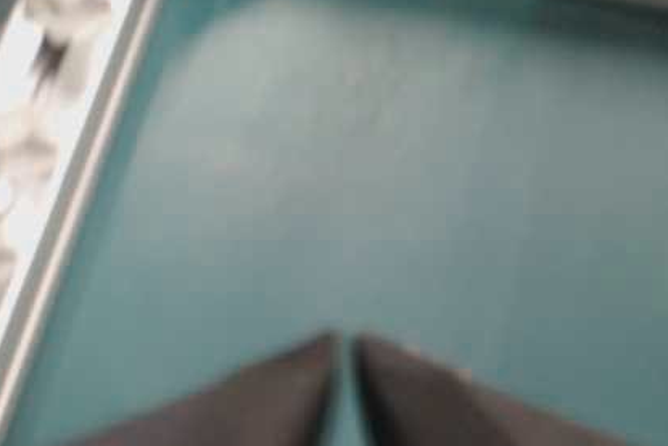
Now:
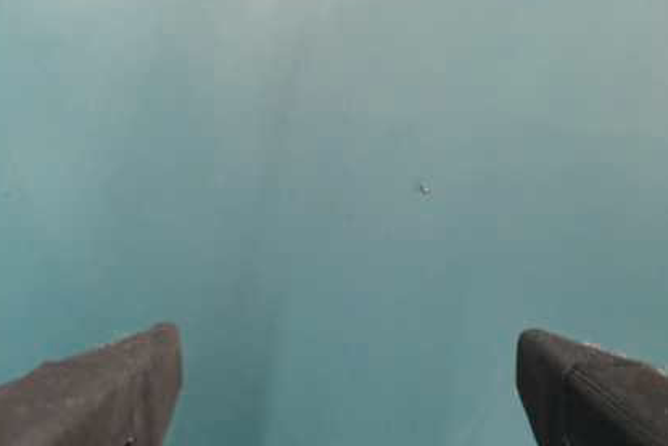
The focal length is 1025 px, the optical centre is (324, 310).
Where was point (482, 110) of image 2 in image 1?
[537, 364]
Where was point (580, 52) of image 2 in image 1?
[626, 319]
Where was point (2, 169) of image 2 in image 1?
[101, 382]
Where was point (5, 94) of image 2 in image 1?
[110, 313]
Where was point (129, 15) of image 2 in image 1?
[227, 252]
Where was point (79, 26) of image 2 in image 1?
[181, 258]
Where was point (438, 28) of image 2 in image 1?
[501, 287]
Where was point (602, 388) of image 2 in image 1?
on the gripper
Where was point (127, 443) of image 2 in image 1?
on the gripper
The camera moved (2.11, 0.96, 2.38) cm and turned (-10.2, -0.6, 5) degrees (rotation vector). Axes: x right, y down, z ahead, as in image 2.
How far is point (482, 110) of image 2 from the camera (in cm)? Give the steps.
Match in image 1: (537, 364)
Lens distortion: small
Corrected for the turn = (537, 364) rotated by (10.2, 0.6, -5) degrees = (546, 161)
Shift in x = 546 − 482 = 64 px
Pixels from centre = 546 − 324 = 222 px
Depth = (focal length × move right − pixels from centre × move ahead) / shift = (1025 × 2.11 − 222 × 2.38) / 64 = (2162.75 − 528.36) / 64 = 1634.39 / 64 = 25.5 cm
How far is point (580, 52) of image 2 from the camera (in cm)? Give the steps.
Match in image 1: (626, 319)
Lens distortion: small
Corrected for the turn = (626, 319) rotated by (10.2, 0.6, -5) degrees = (634, 107)
Shift in y = 107 − 52 = 55 px
Pixels from centre = 107 − 310 = -203 px
Depth = (focal length × move down − pixels from centre × move ahead) / shift = (1025 × 0.96 − (-203) × 2.38) / 55 = (984 − (-483.14)) / 55 = 1467.14 / 55 = 26.7 cm
